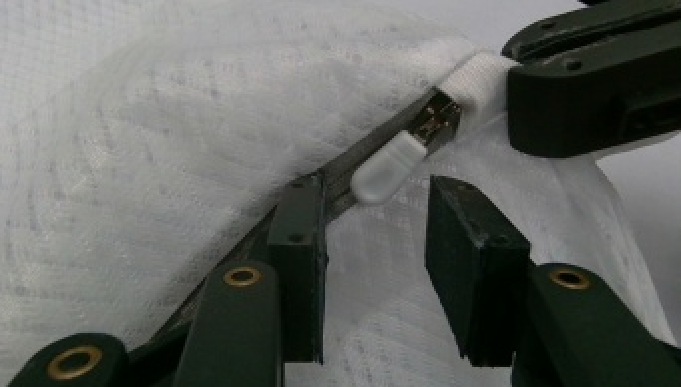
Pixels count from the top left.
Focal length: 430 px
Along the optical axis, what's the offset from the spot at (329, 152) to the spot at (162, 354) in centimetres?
-3.3 centimeters
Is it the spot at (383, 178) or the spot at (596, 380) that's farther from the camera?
The spot at (383, 178)
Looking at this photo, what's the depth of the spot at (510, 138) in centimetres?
10.0 centimeters
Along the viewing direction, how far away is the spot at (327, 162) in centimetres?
10.0 centimeters
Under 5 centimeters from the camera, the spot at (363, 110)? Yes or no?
No
